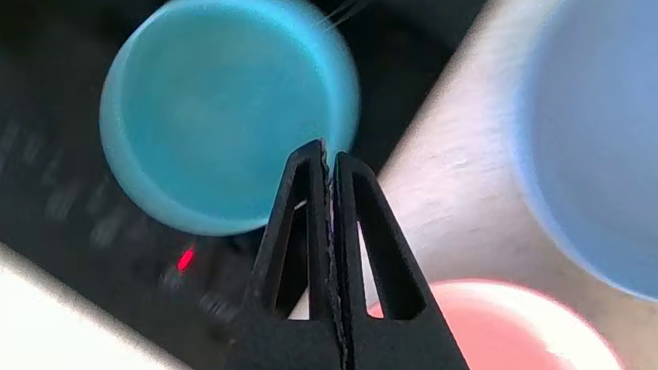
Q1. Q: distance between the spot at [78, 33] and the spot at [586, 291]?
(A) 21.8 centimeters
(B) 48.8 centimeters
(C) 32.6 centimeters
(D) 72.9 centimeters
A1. C

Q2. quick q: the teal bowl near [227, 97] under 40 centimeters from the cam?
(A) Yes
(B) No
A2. A

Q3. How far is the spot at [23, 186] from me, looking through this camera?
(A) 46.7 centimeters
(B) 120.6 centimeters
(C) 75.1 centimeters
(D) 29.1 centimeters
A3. D

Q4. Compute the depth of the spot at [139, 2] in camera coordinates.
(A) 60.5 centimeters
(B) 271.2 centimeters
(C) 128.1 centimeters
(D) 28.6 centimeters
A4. D

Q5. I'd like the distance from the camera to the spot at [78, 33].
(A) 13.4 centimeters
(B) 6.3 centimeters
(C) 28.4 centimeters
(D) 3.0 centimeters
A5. C

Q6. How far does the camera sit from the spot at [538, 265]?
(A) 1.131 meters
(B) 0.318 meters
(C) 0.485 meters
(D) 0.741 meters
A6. B

